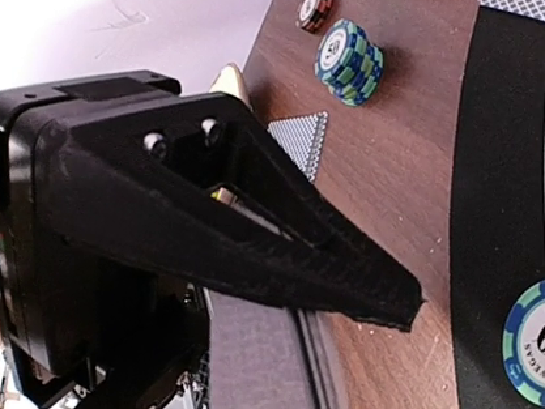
Say how much deeper the spot at column 357, row 65 sits than the spot at column 426, row 353. Answer in a sentence. The front-to-back separation from the spot at column 426, row 353 back to the spot at column 357, row 65 is 68mm.
Quick one: depth of the spot at column 200, row 407? Answer in a sentence. The spot at column 200, row 407 appears at a camera distance of 400mm.
Is the spot at column 194, row 111 or is the spot at column 160, row 165 the farther one from the camera? Answer in a sentence. Of the two, the spot at column 194, row 111 and the spot at column 160, row 165, the farther is the spot at column 194, row 111.
What's the distance to the spot at column 43, row 341 from the camera position? Answer in a sentence. Looking through the camera, the spot at column 43, row 341 is about 98mm away.
How far off is the spot at column 200, row 407 from the spot at column 194, row 111? Answer in a sentence. The estimated distance from the spot at column 200, row 407 to the spot at column 194, row 111 is 371mm.
